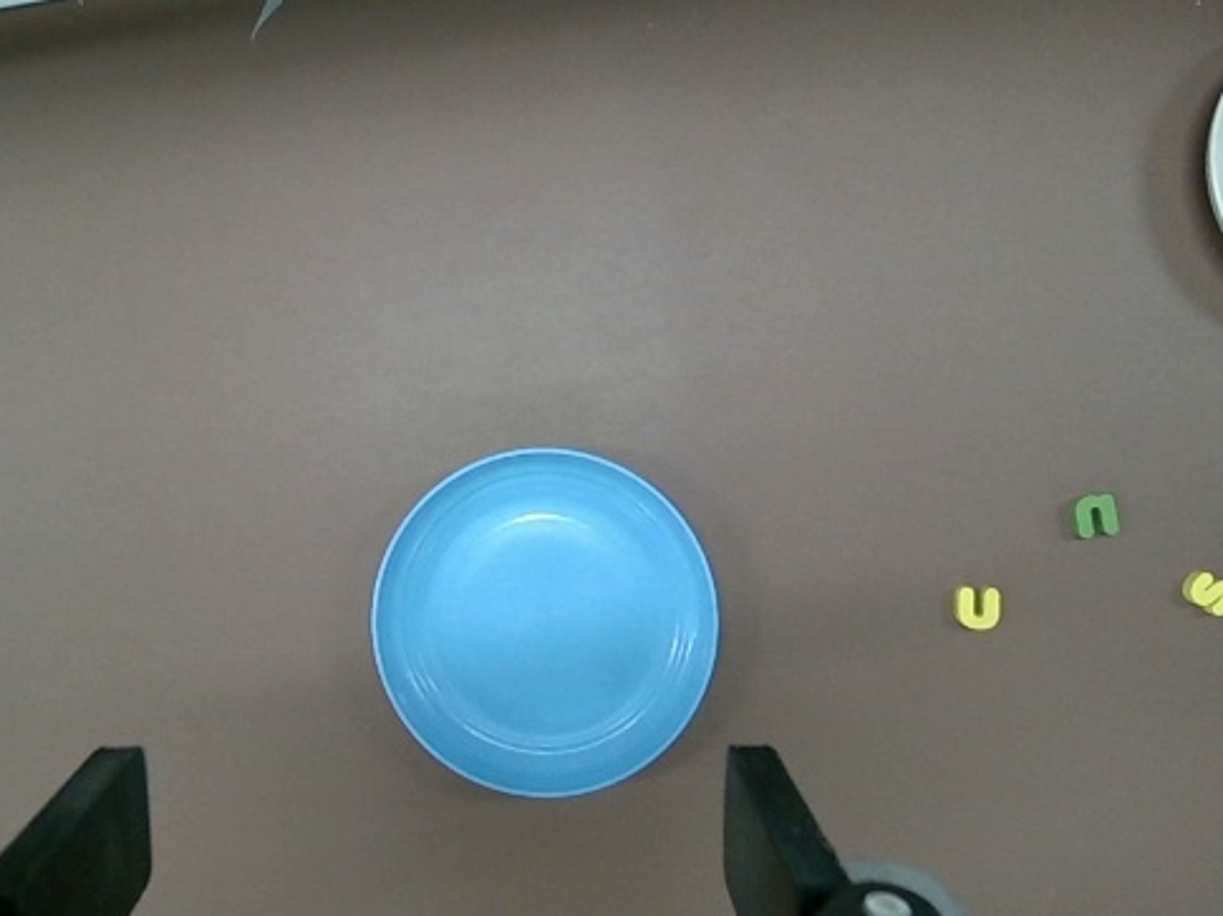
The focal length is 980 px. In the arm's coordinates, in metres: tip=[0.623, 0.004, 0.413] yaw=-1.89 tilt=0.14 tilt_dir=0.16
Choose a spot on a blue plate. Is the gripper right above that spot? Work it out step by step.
Blue plate: pixel (548, 601)
Where the gripper would land: (532, 525)
Offset right in the picture ≈ 0.009 m
Offset up in the picture ≈ -0.046 m
Picture right, in the arm's axes = (cos(yaw), sin(yaw)) = (cos(-1.89), sin(-1.89)) = (-0.314, -0.949)
Picture up, in the arm's axes = (-sin(yaw), cos(yaw)) = (0.949, -0.314)
Move = offset right × picture right + offset up × picture up = 0.009 × (-0.314, -0.949) + (-0.046) × (0.949, -0.314) = (-0.046, 0.006) m
Goal = tip + move = (0.623, 0.004) + (-0.046, 0.006) = (0.577, 0.010) m
Distance to move = √((-0.046)² + 0.006²) = 0.046 m
Lined up (within 0.02 m)? 0.046 ≥ 0.02, so no
